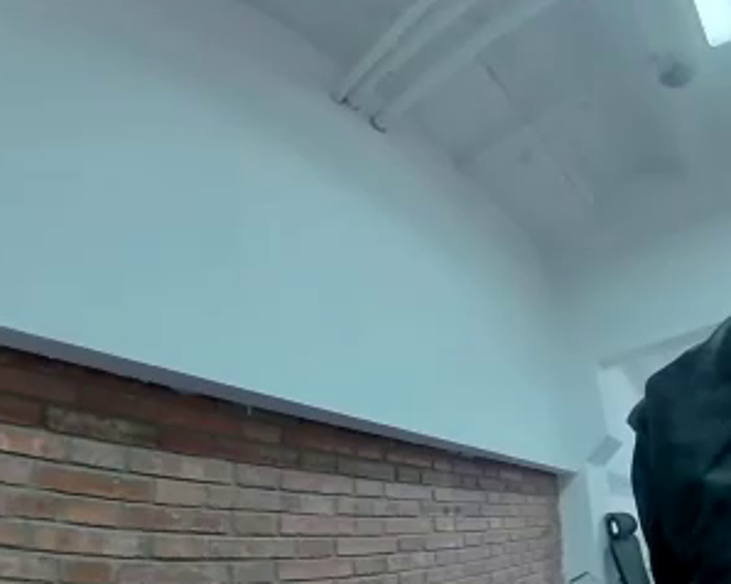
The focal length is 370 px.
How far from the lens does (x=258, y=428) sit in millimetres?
875

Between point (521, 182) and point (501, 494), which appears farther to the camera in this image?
point (521, 182)

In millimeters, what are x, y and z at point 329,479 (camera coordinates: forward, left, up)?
(919, 107, -504)

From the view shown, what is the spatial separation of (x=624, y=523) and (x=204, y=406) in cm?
226.1

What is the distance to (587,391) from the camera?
1.962 m

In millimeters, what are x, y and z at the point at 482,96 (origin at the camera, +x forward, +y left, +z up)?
(1882, -561, 1025)

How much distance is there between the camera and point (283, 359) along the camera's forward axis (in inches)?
35.01

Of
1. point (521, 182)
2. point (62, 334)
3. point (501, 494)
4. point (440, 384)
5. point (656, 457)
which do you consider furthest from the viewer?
point (521, 182)

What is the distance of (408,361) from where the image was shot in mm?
1181

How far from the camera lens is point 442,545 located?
104.5 cm

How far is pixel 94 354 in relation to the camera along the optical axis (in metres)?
0.636

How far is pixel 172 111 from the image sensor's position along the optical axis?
1.019 m

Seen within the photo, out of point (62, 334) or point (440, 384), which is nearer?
point (62, 334)

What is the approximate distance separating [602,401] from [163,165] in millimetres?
2318

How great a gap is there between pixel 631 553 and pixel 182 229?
2.527 m

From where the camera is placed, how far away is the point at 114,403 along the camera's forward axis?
2.280ft

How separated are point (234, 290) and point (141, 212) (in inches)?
11.13

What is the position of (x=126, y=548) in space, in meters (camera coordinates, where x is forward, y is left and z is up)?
(0.553, 0.501, -0.466)

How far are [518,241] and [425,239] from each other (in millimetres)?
1132

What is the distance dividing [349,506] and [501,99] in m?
2.023

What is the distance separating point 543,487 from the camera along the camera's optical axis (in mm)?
1653

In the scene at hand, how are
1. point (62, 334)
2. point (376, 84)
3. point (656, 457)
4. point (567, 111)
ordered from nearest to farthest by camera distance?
point (656, 457)
point (62, 334)
point (376, 84)
point (567, 111)
